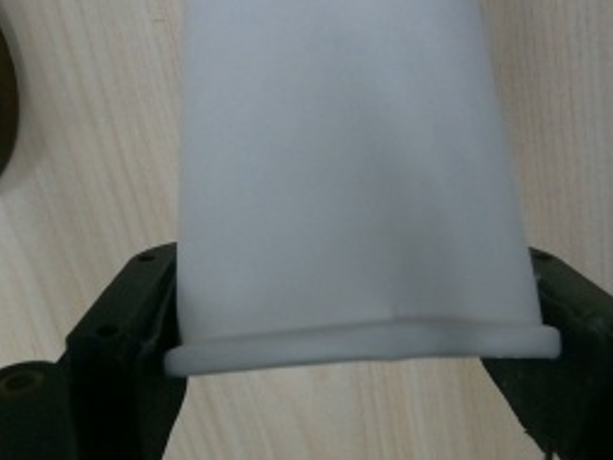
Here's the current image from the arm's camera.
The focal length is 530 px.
Operator: Quick one: depth of the spot at pixel (102, 18)? Use mm. A rough figure will do.
Robot: 182 millimeters
Operator: Quick one: depth of the spot at pixel (175, 165)? Use mm. A rough figure will do.
Robot: 193 millimeters
Operator: Quick one: depth of the spot at pixel (132, 194)? Use mm. A rough figure will do.
Robot: 200 millimeters
Operator: Quick one: depth of the spot at pixel (44, 151)? Use mm. A rough figure will do.
Robot: 202 millimeters
